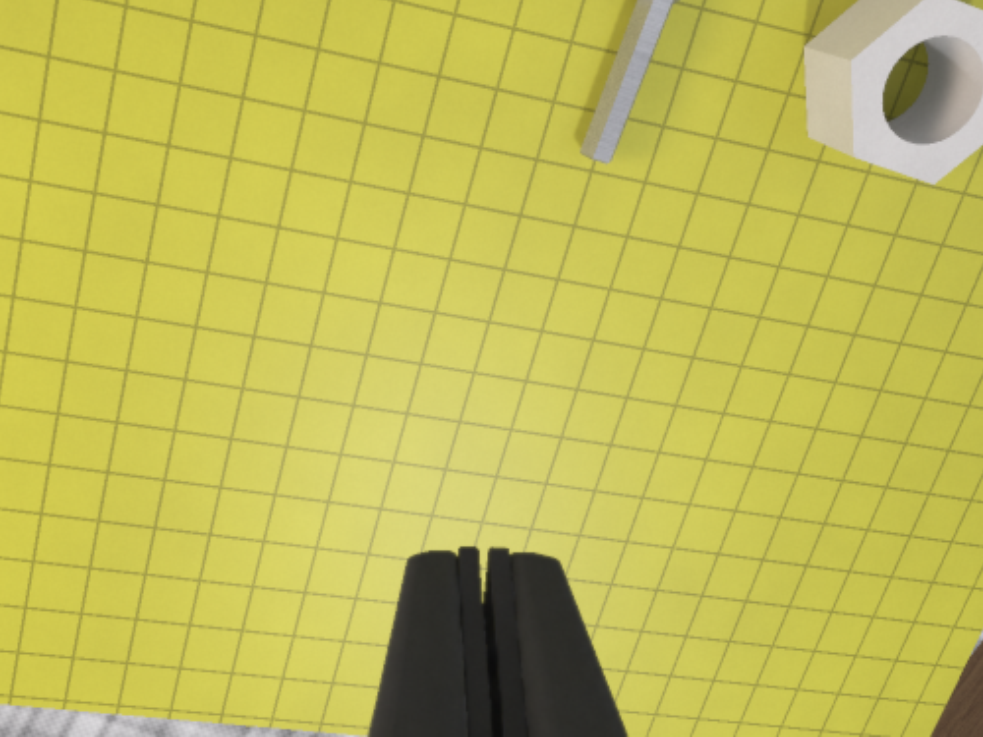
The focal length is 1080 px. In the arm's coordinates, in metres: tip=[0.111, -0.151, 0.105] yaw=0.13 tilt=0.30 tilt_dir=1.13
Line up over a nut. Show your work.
Nut: pixel (948, 93)
Where the gripper would land: (346, 231)
Error right in the image ~ 0.141 m
Error up in the image ~ 0.032 m
Image right, in the arm's axes = (cos(yaw), sin(yaw)) = (cos(0.13), sin(0.13)) = (0.992, 0.130)
Image up, in the arm's axes = (-sin(yaw), cos(yaw)) = (-0.130, 0.992)
Move = error right * image right + error up * image up = 0.141 * (0.992, 0.130) + 0.032 * (-0.130, 0.992) = (0.136, 0.050) m
Target = tip + move = (0.111, -0.151) + (0.136, 0.050) = (0.247, -0.101) m
Distance to move = sqrt(0.136**2 + 0.050**2) = 0.145 m
Lined up already (within 0.02 m)? 0.145 >= 0.02, so no
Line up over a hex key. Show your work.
Hex key: pixel (637, 40)
Where the gripper would land: (346, 231)
Error right in the image ~ 0.064 m
Error up in the image ~ 0.045 m
Image right, in the arm's axes = (cos(yaw), sin(yaw)) = (cos(0.13), sin(0.13)) = (0.992, 0.130)
Image up, in the arm's axes = (-sin(yaw), cos(yaw)) = (-0.130, 0.992)
Move = error right * image right + error up * image up = 0.064 * (0.992, 0.130) + 0.045 * (-0.130, 0.992) = (0.058, 0.053) m
Target = tip + move = (0.111, -0.151) + (0.058, 0.053) = (0.169, -0.098) m
Distance to move = sqrt(0.058**2 + 0.053**2) = 0.079 m
Lined up already (within 0.02 m)? 0.079 >= 0.02, so no
